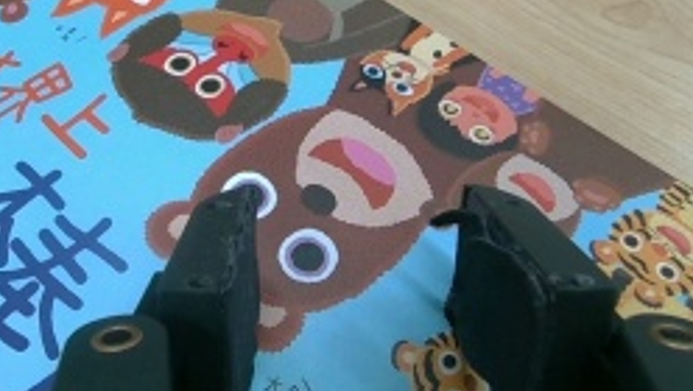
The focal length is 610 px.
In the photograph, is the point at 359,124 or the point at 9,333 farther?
the point at 359,124

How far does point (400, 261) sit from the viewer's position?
114mm

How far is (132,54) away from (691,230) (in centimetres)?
12.6

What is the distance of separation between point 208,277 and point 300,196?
0.053 meters

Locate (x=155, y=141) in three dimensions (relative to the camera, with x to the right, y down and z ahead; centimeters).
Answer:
(-4.2, -1.2, 12.9)

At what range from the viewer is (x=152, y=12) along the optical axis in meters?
0.152

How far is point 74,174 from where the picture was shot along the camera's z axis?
0.124 m

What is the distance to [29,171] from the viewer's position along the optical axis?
0.124 meters

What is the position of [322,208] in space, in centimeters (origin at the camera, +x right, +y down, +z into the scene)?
(-0.5, 0.3, 12.1)

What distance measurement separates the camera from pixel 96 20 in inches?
5.89

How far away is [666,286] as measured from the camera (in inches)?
4.45

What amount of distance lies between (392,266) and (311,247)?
0.016 metres

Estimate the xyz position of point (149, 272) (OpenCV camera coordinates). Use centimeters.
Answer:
(-3.7, 1.5, 11.2)

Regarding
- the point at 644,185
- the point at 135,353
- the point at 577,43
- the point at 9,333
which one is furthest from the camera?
the point at 577,43

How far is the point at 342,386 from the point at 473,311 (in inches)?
1.10

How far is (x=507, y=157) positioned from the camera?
12.9 cm

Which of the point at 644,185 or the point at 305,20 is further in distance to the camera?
the point at 305,20

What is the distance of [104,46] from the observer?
0.145 meters

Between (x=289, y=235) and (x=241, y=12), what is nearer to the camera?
(x=289, y=235)

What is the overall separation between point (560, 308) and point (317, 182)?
64mm

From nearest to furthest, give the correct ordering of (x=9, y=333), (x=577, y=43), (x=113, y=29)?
(x=9, y=333) < (x=113, y=29) < (x=577, y=43)

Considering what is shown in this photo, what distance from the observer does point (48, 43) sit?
0.477 ft
